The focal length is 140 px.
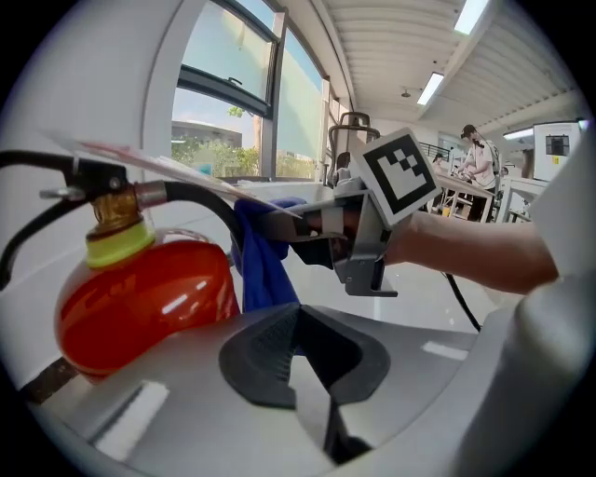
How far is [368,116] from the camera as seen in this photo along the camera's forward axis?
40.96 inches

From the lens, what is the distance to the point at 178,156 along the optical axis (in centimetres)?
58.8

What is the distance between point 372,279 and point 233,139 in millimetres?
1222

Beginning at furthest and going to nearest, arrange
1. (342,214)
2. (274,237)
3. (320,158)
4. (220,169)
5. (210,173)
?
(320,158)
(220,169)
(210,173)
(274,237)
(342,214)

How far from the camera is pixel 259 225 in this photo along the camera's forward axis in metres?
0.14

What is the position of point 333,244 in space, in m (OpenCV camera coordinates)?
(0.040, 0.010, 0.146)

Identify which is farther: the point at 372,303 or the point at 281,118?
the point at 281,118

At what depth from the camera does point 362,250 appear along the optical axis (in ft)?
0.35

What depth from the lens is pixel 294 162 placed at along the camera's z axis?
68.18 inches

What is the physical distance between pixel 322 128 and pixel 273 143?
1.73 meters

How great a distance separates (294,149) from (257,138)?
0.69 metres

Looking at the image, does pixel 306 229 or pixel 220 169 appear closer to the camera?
pixel 306 229

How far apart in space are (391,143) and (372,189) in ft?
0.14

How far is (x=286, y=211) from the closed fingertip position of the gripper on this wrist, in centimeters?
7.8

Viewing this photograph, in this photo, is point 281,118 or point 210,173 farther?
point 281,118

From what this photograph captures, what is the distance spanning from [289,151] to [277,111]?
553 millimetres

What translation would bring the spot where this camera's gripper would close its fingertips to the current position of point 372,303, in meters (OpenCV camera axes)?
(0.304, 0.229, 0.398)

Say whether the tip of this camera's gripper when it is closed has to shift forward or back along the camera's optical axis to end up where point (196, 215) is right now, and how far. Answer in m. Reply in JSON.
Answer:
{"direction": "forward", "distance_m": 0.360}

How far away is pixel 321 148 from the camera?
2.39m

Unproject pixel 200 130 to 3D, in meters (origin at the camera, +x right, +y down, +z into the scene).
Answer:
(-0.598, -0.653, 0.653)

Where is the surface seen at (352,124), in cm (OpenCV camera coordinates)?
(55.1, -109.5, 111.8)

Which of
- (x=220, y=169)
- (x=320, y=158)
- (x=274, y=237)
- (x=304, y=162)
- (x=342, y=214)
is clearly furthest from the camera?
(x=320, y=158)

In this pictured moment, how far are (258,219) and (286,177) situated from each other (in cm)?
159.9

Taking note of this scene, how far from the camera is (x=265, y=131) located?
1.07 m

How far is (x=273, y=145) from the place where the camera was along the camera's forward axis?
3.688 ft

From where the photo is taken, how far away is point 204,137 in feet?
2.27

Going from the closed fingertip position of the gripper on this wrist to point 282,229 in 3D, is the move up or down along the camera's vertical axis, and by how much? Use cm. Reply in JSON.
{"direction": "up", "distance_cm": 5.9}
